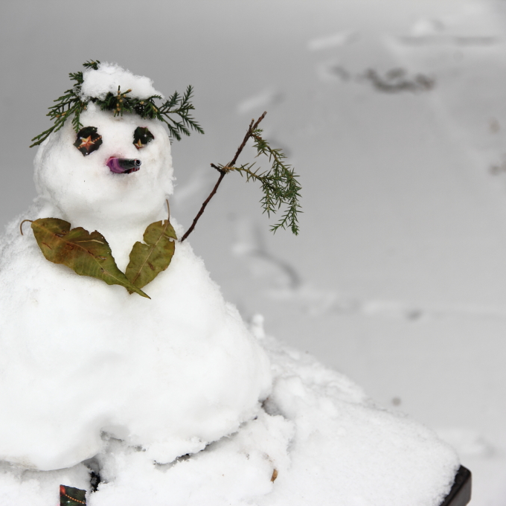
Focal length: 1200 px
Q1. Estimate the actual length of the snow cap on head seen at x=115, y=82. [cm] Leave out the unit.
A1. 5.9

Q2. How wide is the snowman's head seen at x=107, y=159, for grasping purposes, in cm? Leave out the unit.
A2. 10.2

Q3. Checking: how far is the snow cap on head seen at x=115, y=82 from my camera right now, in cm? Leave out the unit.
A3. 92.4

